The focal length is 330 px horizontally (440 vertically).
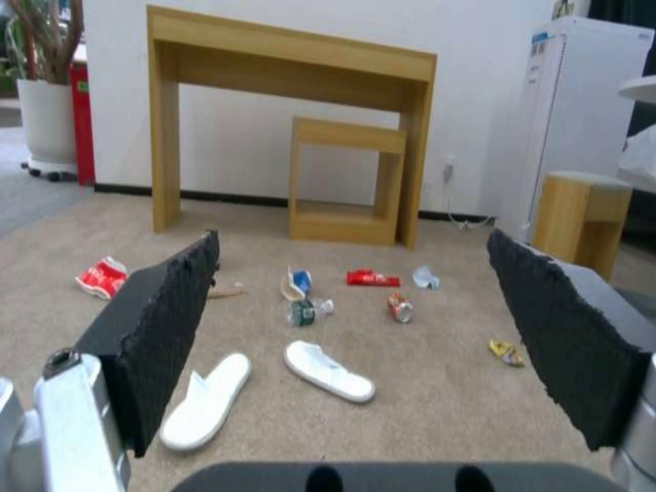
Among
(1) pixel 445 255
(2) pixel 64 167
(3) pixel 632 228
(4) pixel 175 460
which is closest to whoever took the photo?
(4) pixel 175 460

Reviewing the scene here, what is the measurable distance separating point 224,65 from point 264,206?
2.448 ft

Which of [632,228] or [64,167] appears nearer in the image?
[64,167]

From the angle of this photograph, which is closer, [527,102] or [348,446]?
[348,446]

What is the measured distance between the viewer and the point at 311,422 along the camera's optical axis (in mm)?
748

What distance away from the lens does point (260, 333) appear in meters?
1.01

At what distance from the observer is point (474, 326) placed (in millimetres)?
1210

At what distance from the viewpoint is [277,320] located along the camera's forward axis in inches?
42.62

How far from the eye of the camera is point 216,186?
7.345ft

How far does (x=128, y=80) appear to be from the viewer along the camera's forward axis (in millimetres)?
2031

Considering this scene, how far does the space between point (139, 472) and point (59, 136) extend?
2322mm

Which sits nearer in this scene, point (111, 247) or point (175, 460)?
point (175, 460)

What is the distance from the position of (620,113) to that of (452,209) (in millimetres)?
1042

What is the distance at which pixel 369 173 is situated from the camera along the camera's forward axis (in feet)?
7.77

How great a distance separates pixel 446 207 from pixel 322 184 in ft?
3.18

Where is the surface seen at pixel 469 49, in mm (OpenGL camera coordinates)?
(979, 1031, -2318)

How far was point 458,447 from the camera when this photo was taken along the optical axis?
74.0 centimetres

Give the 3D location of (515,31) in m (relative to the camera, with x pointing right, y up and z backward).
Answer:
(1.315, 1.138, -2.341)

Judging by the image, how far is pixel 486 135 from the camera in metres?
2.46

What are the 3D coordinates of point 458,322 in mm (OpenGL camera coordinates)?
(472, -213, -1215)

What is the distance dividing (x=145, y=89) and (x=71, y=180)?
0.80m

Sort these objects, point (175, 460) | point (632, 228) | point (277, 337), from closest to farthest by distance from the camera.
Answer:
1. point (175, 460)
2. point (277, 337)
3. point (632, 228)

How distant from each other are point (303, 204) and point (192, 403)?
1.41 m
